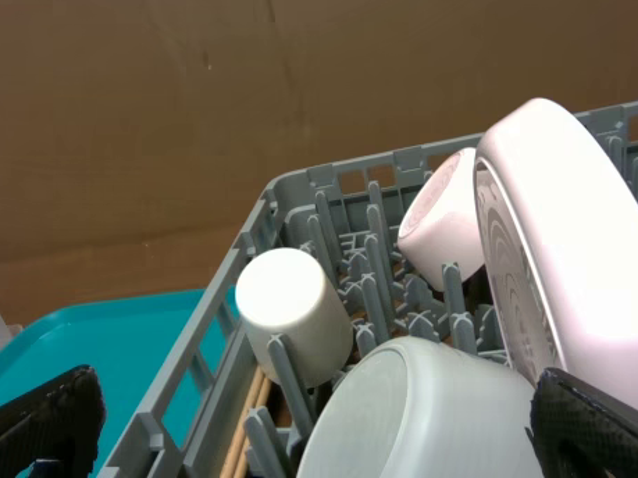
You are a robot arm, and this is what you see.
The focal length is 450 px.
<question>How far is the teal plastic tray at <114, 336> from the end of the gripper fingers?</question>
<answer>0.447 m in a straight line.</answer>
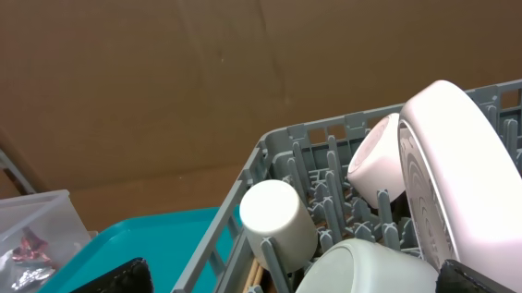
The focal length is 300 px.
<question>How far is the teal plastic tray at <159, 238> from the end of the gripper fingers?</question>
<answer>0.447 m in a straight line.</answer>
